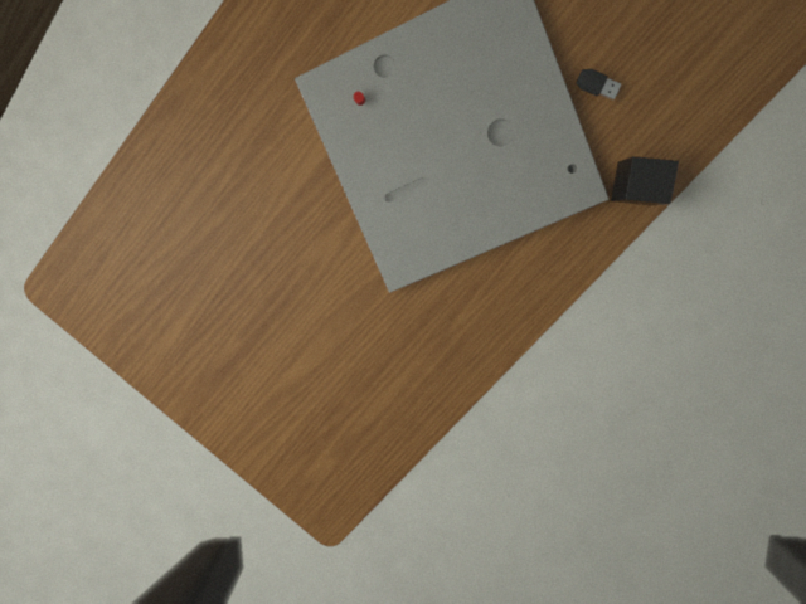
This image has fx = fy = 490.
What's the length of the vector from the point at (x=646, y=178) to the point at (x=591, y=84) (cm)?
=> 8.4
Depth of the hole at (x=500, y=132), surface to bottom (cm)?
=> 0.5
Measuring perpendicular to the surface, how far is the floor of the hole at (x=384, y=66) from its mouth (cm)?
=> 0.5
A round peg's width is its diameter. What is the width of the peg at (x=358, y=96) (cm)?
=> 0.8
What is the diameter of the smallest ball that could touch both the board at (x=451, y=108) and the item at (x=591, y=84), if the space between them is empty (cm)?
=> 1.0
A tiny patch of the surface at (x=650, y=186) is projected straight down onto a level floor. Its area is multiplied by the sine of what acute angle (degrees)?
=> 90
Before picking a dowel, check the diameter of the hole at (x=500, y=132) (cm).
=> 2.1
